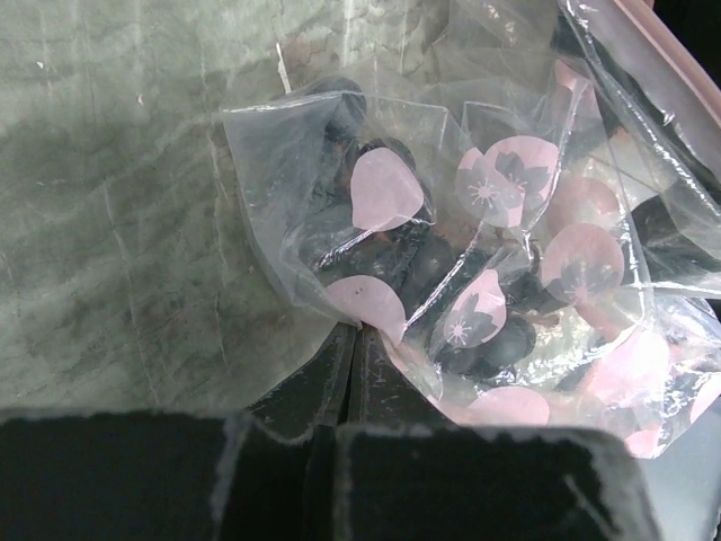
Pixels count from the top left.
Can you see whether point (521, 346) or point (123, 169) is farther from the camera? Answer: Point (521, 346)
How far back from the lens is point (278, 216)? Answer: Around 6.3 inches
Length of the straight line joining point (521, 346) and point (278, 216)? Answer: Around 3.5 inches
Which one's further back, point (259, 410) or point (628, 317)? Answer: Point (628, 317)
